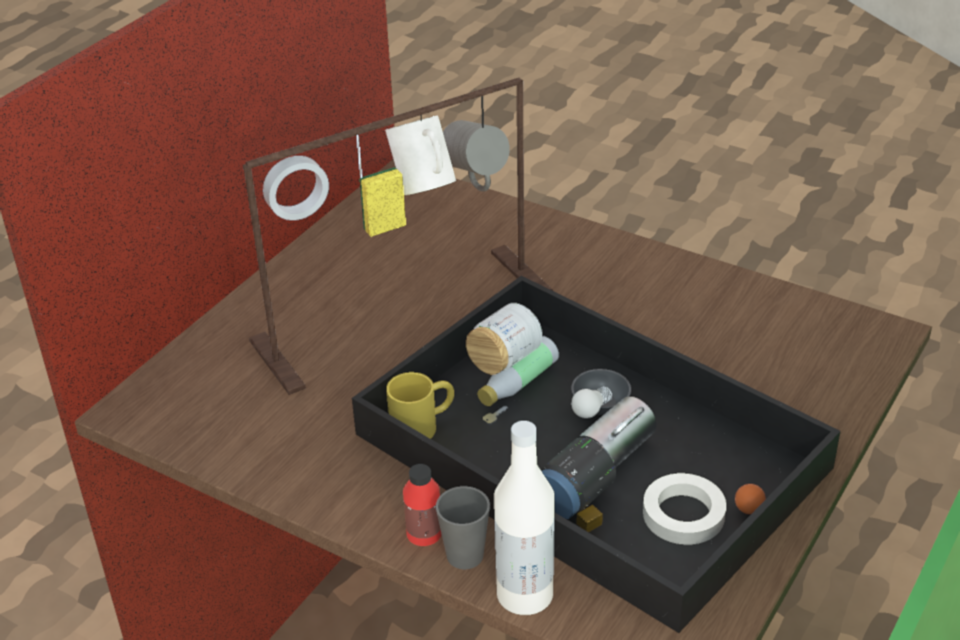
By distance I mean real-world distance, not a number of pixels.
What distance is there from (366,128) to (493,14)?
10.659ft

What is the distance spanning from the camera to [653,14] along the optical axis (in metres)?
5.20

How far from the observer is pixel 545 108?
15.310 ft

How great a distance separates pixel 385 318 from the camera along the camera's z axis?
236.4cm

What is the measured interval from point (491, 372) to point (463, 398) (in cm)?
7.8

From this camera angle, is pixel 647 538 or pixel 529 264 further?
pixel 529 264

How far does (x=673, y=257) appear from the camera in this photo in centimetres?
248.1

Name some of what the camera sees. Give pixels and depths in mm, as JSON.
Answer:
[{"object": "ball", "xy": [749, 498], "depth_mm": 1956}, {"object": "jar", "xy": [504, 339], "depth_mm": 2116}]

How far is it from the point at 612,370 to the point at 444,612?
3.176ft

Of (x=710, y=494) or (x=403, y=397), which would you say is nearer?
(x=710, y=494)

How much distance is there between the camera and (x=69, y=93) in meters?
1.95

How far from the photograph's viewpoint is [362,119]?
262.5 centimetres

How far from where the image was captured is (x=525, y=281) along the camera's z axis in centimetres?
231.1

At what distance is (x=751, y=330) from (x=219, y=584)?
1.15 meters

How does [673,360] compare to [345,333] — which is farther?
[345,333]

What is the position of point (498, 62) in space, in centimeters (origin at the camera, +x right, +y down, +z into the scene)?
(6.6, -91.4, 493.1)

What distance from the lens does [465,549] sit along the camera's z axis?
188.6 cm

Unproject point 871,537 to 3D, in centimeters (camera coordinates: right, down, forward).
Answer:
(87.9, 48.8, 312.0)
